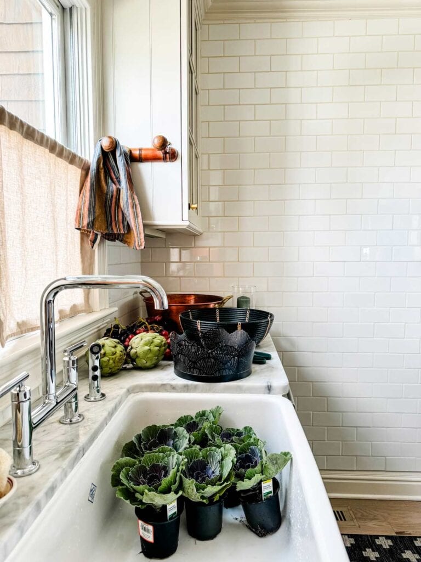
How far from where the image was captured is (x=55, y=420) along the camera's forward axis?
90cm

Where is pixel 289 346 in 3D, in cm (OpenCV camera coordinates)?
(44, 36, 216)

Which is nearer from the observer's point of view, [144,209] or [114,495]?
[114,495]

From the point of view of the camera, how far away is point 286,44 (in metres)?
2.05

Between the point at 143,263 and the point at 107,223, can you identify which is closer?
the point at 107,223

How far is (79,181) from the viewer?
4.25ft

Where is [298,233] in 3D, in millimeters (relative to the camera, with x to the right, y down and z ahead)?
(483, -261, 2129)

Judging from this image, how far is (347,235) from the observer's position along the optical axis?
6.92 ft

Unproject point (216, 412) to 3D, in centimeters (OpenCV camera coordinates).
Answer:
(2, 36, 104)

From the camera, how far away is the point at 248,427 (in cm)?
101

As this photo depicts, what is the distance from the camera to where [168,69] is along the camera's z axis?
144 cm

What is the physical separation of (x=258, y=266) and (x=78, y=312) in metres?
1.12

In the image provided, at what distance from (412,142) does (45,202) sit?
1.88m

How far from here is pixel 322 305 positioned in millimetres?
2143

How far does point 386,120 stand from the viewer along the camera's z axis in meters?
2.05

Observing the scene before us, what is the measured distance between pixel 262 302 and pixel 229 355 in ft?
3.33

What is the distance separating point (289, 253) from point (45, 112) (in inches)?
54.0

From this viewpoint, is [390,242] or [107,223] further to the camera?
[390,242]

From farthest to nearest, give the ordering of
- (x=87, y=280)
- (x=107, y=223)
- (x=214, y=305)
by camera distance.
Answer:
1. (x=214, y=305)
2. (x=107, y=223)
3. (x=87, y=280)

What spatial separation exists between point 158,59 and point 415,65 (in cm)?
142

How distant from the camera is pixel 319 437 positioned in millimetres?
2186

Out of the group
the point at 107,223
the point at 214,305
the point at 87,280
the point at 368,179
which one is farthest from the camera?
the point at 368,179

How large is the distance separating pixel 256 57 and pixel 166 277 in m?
1.28
